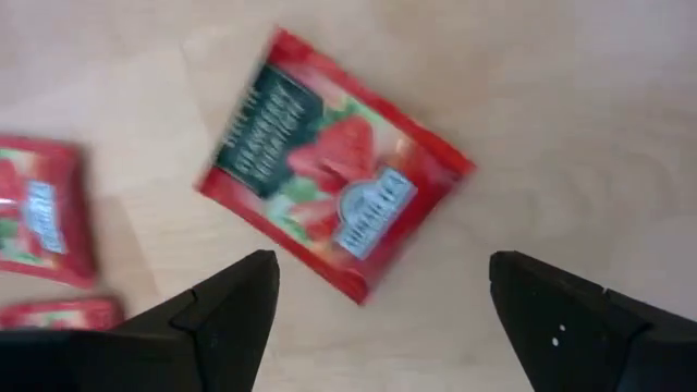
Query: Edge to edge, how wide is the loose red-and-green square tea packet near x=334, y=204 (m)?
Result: About 0.075 metres.
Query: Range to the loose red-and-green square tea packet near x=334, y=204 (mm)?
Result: About 123 millimetres.
